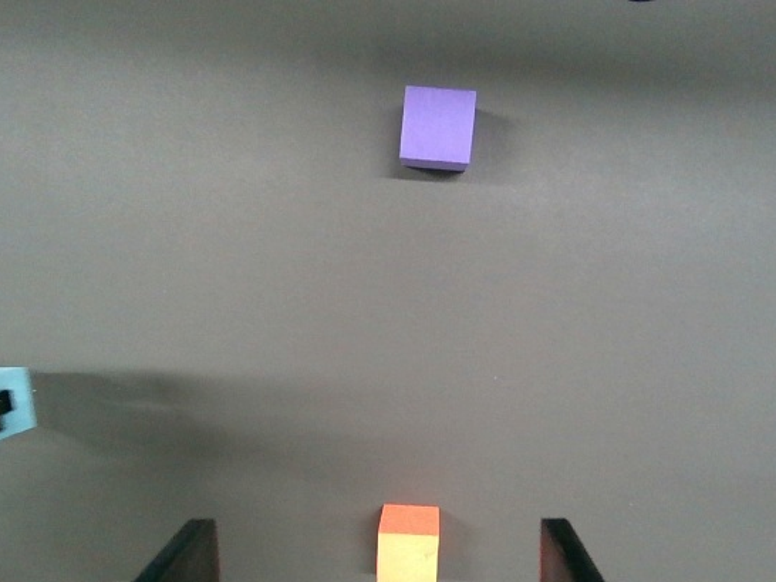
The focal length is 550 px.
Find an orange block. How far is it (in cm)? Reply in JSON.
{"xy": [410, 548], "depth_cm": 54.2}
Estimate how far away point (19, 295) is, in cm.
57.7
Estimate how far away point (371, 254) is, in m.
0.552
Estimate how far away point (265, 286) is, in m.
0.563
